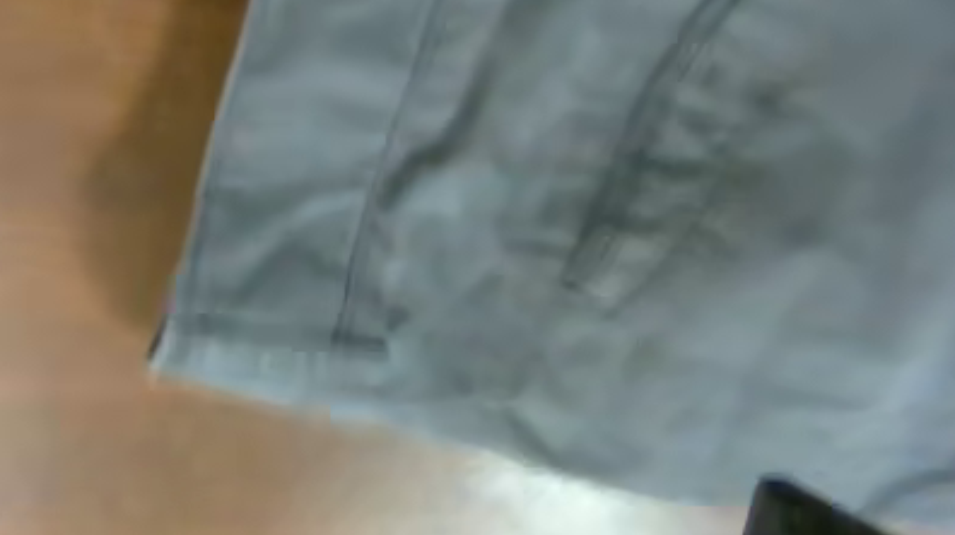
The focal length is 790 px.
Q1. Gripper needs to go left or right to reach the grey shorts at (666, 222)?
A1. Relative to my fingers, the grey shorts at (666, 222) is on my right.

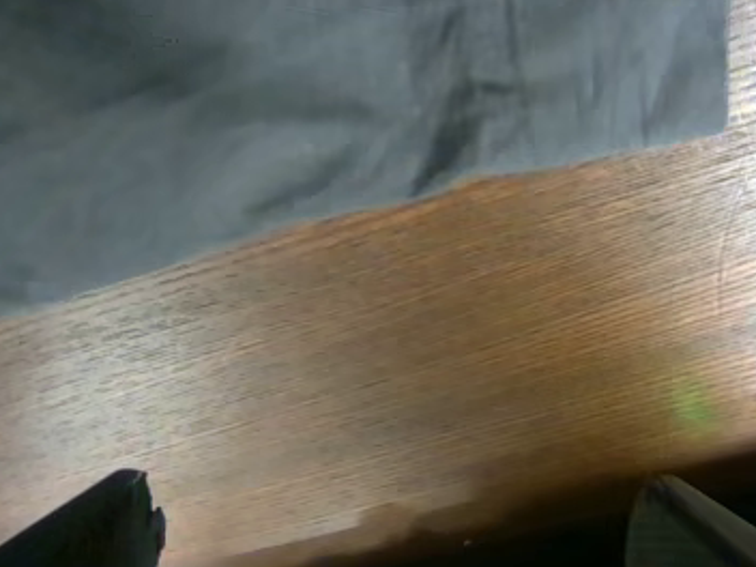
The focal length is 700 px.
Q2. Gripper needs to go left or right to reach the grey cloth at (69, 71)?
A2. Relative to my fingers, the grey cloth at (69, 71) is on my left.

